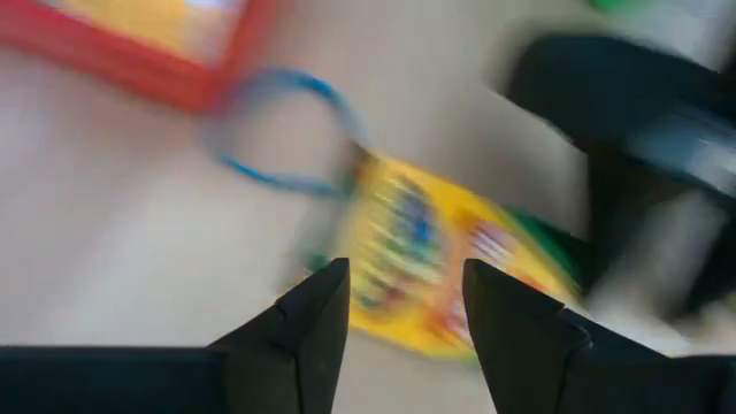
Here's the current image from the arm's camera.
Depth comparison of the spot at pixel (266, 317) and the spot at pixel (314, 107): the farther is the spot at pixel (314, 107).
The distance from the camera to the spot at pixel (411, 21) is 0.194 m.
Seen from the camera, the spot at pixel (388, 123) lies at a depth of 0.176 m.
